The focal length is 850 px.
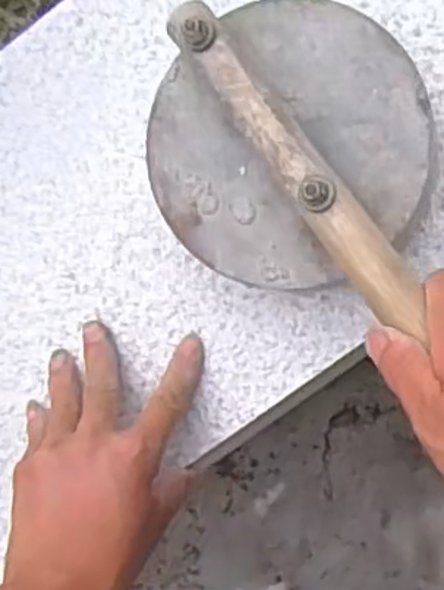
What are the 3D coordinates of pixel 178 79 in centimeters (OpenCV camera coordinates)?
(-2.2, -11.6, 46.4)

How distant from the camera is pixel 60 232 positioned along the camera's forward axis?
0.527m

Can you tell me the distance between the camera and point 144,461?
445 millimetres

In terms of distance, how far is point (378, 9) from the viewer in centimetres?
47.9

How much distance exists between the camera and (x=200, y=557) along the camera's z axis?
1114 mm

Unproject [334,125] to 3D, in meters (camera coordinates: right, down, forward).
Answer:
(0.060, -0.089, 0.441)

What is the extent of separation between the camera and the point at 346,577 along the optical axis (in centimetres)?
105.6

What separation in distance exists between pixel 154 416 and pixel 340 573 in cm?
68.7

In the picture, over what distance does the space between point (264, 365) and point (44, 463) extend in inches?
5.10

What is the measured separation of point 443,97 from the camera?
0.470 meters

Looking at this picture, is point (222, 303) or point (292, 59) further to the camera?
point (222, 303)

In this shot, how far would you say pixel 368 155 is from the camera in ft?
1.422

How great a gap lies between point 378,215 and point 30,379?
0.772 feet

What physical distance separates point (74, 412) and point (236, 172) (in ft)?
0.517

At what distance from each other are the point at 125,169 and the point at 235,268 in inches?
4.34

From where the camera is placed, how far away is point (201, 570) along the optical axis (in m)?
1.113

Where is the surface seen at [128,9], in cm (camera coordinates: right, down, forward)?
(-5.4, -17.0, 51.8)

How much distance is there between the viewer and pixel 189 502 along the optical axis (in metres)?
1.105

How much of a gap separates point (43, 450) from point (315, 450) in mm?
659
